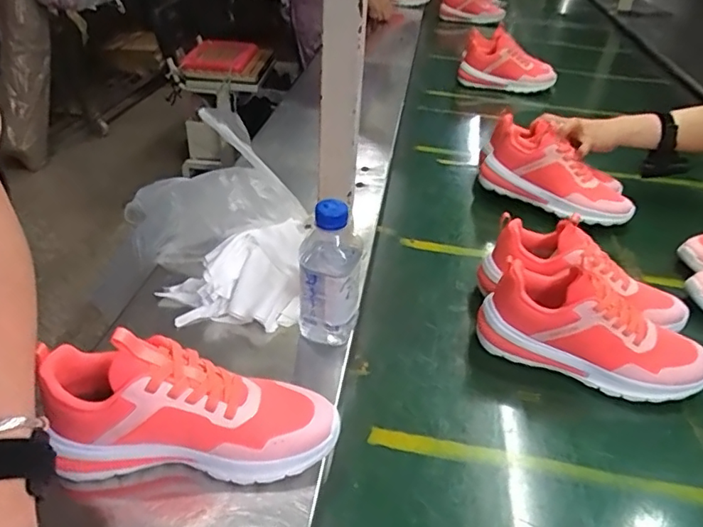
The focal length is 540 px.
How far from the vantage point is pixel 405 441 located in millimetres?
529

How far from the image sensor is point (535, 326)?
0.595 m

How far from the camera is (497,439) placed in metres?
0.546

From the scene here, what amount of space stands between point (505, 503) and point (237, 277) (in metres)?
0.367

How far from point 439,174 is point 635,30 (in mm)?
1228

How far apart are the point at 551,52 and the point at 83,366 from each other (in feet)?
6.077

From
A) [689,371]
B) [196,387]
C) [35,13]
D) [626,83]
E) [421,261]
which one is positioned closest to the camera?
[196,387]

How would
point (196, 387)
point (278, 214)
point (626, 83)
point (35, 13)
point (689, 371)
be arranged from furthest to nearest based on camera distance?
1. point (35, 13)
2. point (626, 83)
3. point (278, 214)
4. point (689, 371)
5. point (196, 387)

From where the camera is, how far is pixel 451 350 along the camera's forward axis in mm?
642

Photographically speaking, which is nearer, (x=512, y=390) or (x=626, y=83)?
(x=512, y=390)

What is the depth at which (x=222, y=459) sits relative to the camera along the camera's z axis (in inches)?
17.40

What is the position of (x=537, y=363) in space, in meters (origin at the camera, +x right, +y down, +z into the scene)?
(0.211, 0.114, 0.617)

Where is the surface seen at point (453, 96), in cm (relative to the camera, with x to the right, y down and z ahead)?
(24.6, -40.4, 131.5)

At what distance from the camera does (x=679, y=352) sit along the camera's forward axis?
581mm

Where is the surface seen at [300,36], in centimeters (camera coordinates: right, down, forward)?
(-16.3, -72.4, 173.0)

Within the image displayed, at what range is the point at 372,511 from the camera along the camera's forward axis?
47.1 cm

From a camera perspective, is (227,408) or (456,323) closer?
(227,408)

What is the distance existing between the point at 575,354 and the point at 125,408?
17.87 inches

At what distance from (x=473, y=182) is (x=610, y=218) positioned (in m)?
0.226

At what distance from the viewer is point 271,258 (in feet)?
2.110

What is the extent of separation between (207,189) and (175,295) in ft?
0.460

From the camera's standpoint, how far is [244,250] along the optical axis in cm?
65.3
